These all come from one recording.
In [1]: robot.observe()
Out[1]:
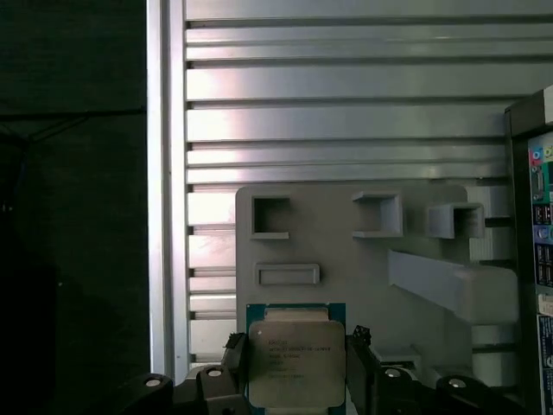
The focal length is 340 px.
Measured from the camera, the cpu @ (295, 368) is 5.9 inches away.
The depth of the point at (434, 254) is 12.6 inches.
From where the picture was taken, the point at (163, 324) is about 12.5 inches away.
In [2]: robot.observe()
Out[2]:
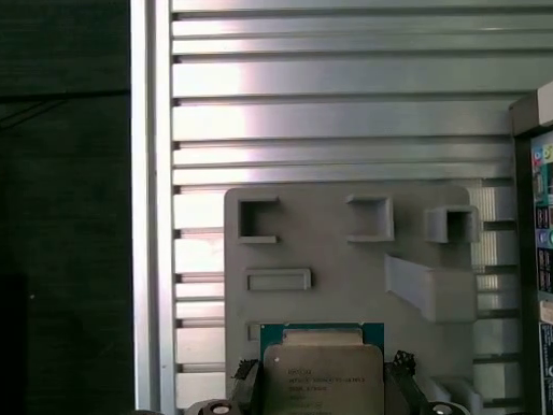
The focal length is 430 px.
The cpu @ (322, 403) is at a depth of 5.9 inches.
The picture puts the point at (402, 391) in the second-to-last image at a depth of 4.0 inches.
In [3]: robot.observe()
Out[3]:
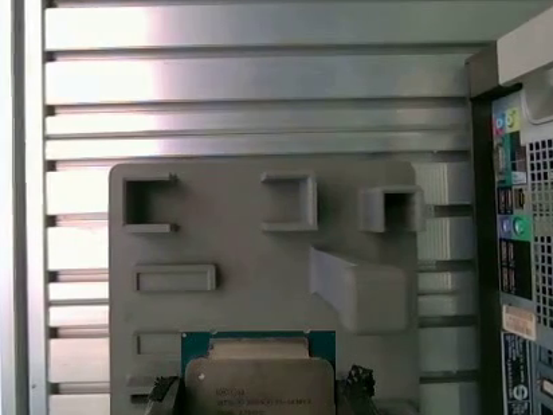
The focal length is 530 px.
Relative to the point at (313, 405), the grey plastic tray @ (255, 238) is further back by 8.8 inches.
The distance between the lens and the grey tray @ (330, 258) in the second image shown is 14.7 inches.
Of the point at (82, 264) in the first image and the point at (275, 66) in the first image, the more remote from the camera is the point at (82, 264) in the first image.
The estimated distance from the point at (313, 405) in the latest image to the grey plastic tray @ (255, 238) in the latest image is 8.9 inches.
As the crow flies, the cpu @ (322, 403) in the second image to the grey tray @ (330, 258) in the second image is 9.0 inches.
